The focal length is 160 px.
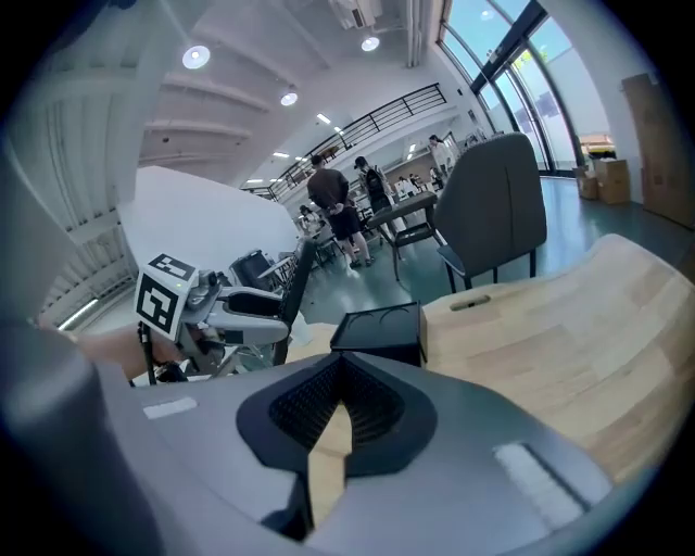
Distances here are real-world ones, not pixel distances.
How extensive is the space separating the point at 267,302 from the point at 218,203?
387.5 centimetres

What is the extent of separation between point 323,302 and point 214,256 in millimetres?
2131

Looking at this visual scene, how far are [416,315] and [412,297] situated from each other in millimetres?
1030

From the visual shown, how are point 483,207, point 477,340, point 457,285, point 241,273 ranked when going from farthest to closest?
point 241,273
point 457,285
point 483,207
point 477,340

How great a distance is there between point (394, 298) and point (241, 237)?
10.691 feet

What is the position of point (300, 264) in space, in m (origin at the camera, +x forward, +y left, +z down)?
(0.187, 0.053, -0.010)

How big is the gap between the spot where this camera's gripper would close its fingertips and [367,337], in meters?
0.324

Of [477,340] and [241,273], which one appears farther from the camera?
[241,273]

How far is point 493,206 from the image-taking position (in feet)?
1.206

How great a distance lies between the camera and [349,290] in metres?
2.055

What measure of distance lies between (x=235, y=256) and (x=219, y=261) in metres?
0.343

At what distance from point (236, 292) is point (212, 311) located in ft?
0.169

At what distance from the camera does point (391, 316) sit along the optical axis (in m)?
0.433

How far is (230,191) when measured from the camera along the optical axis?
10.290ft

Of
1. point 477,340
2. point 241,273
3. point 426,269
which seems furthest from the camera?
point 241,273

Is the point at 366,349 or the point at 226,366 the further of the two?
the point at 226,366

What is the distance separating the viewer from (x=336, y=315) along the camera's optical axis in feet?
5.477

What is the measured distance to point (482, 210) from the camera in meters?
0.381

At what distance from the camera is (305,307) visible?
221.7cm

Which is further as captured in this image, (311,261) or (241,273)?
(241,273)

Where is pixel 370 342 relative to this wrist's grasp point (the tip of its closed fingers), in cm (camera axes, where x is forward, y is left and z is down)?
(27.6, -6.8, 11.7)

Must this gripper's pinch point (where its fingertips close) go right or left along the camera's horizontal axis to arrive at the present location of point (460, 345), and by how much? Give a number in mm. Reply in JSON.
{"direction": "right", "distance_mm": 273}

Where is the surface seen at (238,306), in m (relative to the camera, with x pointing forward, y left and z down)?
(0.217, 0.159, 0.050)

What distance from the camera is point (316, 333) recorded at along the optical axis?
0.662 metres

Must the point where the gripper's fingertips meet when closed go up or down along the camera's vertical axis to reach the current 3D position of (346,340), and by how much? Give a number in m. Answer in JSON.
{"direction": "down", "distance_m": 0.128}

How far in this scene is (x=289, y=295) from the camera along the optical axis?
0.624 ft

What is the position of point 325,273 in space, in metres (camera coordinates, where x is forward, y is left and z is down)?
(3.305, 0.414, -0.003)
